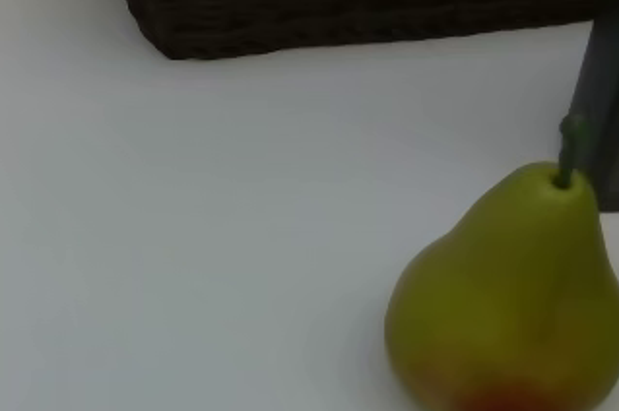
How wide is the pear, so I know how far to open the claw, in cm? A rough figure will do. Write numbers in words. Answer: Seven centimetres
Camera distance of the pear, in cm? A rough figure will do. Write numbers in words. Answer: Thirty-three centimetres
